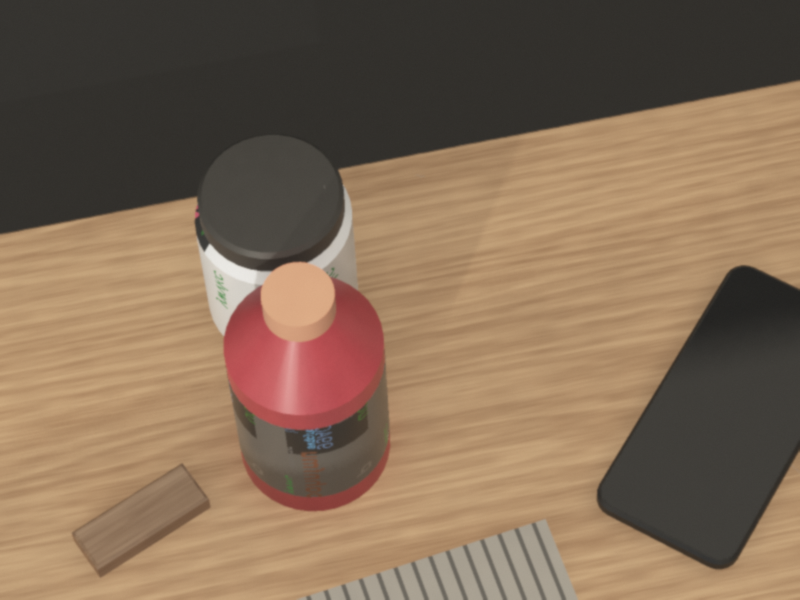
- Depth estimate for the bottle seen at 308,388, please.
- 107.3 centimeters
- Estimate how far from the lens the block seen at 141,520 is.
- 114.8 centimeters
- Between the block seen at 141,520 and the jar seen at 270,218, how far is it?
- 14.6 centimeters
